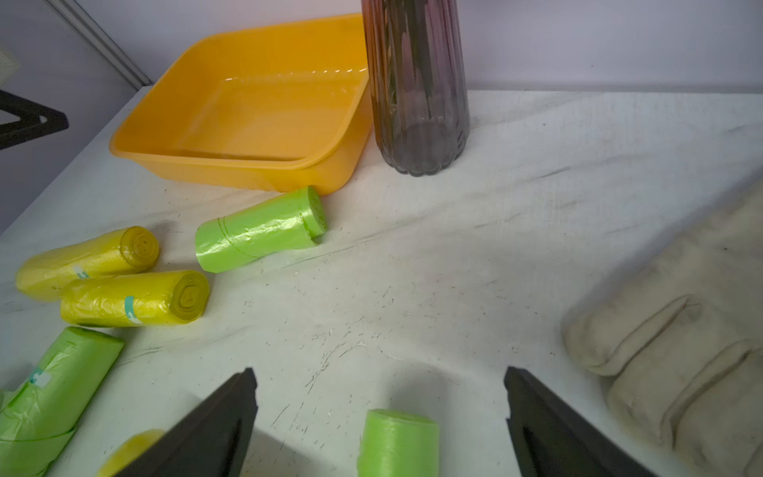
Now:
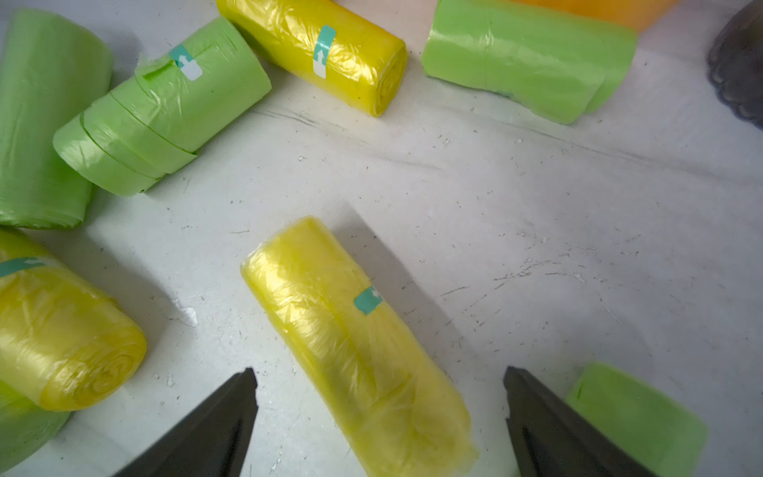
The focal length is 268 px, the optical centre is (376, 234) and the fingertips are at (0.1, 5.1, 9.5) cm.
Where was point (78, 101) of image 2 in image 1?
out of view
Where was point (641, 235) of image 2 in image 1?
[391, 286]
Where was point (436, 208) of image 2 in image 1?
[253, 357]
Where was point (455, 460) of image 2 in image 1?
out of view
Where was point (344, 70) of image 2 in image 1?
[146, 314]
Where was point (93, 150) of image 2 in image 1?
out of view
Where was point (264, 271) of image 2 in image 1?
out of view
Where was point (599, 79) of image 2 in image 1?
[299, 222]
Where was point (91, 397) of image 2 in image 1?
out of view
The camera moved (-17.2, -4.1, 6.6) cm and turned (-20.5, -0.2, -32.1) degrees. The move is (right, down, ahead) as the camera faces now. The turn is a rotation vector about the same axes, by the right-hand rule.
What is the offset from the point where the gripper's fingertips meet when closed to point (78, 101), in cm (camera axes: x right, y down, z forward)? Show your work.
Same point in image 1: out of view, so can't triangulate
Depth by eye ≈ 18.6 cm
Right of the camera ≈ -20.8 cm
Down from the camera ≈ -8.6 cm
Offset = (right, down, depth) - fingertips = (-20.8, -8.6, 18.6) - (0.1, 5.1, 9.5) = (-20.9, -13.7, 9.1) cm
Between the fingers? no
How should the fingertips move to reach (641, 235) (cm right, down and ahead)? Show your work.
Same point in image 1: (391, 286)
Lens distortion: small
Corrected for the turn = (391, 286) rotated by (20.5, 0.2, 32.1) degrees = (388, 194)
Disparity in x = 388 - 641 = -253 px
Pixels from centre = 388 - 376 = 12 px
Depth = (focal length * move right - pixels from centre * move ahead) / disparity = (268 * (-17.2) - 12 * 6.6) / (-253) = (-4609.6 - 79.2) / (-253) = -4688.8 / (-253) = 18.5 cm
Right of the camera = (x - centre x) * depth / focal length = (641 - 376) * 18.5 / 268 = 18.3 cm
Down from the camera = (y - centre y) * depth / focal length = (235 - 234) * 18.5 / 268 = 0.1 cm
Offset = (right, down, depth) - fingertips = (18.3, 0.1, 18.5) - (0.1, 5.1, 9.5) = (18.2, -5.0, 9.0) cm
Between the fingers? no
